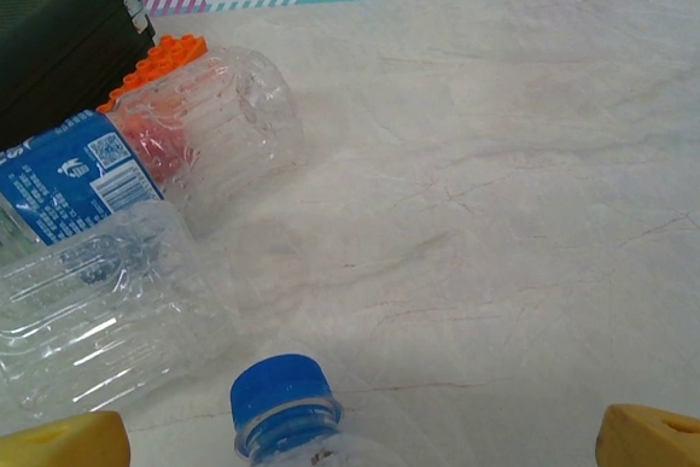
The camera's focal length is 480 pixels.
**Question:** is the blue label narrow enough for a gripper opening of 7 cm? Return a boolean.
**Answer:** True

**Question:** Moving the black case at x=58, y=48 toward the blue label: up or down, as seen in the picture?
**Answer:** Down.

**Question:** versus the black case at x=58, y=48, is the blue label farther or closer in camera depth?
**Answer:** Closer.

